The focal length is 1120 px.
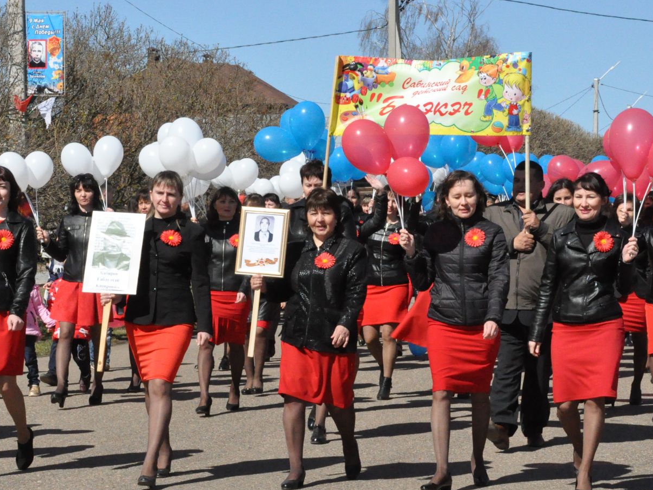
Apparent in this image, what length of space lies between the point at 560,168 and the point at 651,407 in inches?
271

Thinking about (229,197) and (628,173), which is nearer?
(628,173)

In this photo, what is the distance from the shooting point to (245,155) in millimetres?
28474

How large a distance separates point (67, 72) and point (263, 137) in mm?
11364

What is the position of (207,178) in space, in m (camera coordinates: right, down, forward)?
(-1.21, -0.68, 11.36)

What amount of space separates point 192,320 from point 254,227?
0.79 m

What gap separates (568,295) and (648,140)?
88.1 inches

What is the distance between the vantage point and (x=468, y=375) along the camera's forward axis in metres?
6.71

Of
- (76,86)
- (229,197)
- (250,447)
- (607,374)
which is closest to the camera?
(607,374)

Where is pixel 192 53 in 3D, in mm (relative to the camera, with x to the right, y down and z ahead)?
(-3779, -5373, 31226)

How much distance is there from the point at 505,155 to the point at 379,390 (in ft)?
16.1

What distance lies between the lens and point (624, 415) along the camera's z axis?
32.3 ft

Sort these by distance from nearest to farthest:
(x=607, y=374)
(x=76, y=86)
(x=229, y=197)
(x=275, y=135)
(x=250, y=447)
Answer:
(x=607, y=374) < (x=250, y=447) < (x=229, y=197) < (x=275, y=135) < (x=76, y=86)

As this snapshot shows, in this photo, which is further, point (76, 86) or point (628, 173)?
point (76, 86)

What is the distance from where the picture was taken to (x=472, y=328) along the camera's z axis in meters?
6.76

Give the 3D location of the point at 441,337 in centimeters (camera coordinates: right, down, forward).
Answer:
(69, 56, 679)

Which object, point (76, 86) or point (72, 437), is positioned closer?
point (72, 437)

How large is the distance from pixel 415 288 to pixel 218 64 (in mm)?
23474

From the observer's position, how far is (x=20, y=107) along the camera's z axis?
16447mm

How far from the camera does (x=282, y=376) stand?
694 cm

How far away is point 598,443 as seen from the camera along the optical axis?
6.62 m

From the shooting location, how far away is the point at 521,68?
898 centimetres

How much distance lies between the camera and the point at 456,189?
692cm
